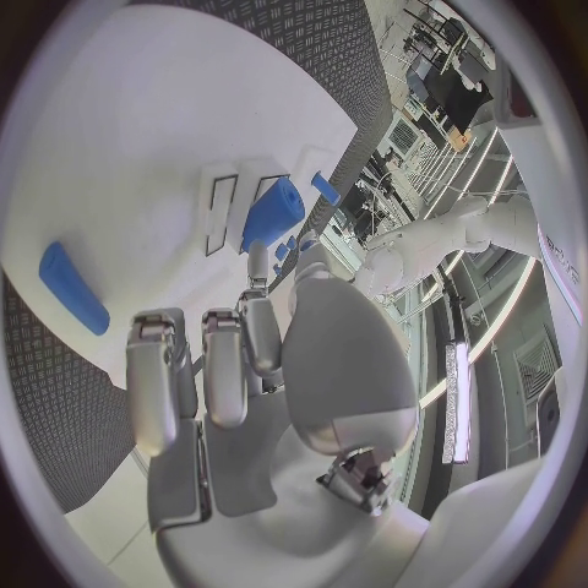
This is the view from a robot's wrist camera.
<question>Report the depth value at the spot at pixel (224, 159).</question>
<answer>approximately 0.087 metres</answer>
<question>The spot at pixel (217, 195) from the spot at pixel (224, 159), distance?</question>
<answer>approximately 0.021 metres</answer>
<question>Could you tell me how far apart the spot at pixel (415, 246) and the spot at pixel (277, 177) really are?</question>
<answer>approximately 0.340 metres</answer>
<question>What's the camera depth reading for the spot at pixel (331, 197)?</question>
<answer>approximately 0.203 metres</answer>
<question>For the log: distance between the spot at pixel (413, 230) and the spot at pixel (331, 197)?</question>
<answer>approximately 0.249 metres</answer>
